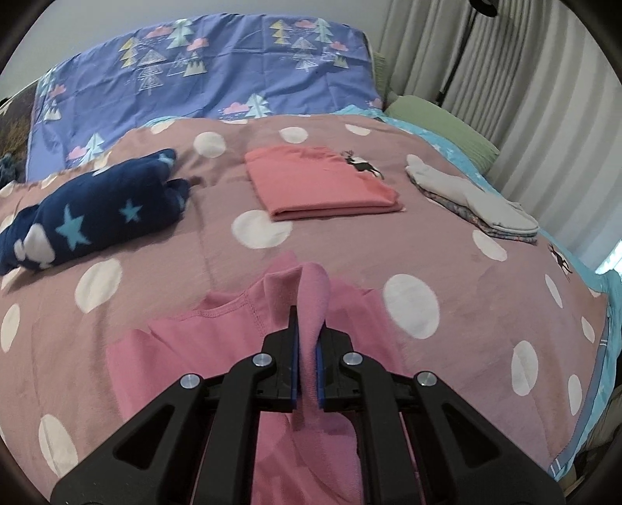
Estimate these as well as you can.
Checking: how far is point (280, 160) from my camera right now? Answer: 42.9 cm.
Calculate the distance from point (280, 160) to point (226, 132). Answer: The distance is about 15.8 cm.
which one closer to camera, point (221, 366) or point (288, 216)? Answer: That would be point (221, 366).
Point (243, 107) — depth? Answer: 69.8 cm from the camera.
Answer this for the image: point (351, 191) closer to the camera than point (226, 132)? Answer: Yep
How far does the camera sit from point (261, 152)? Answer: Around 45.2 cm.
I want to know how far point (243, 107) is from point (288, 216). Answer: Just about 66.4 cm.
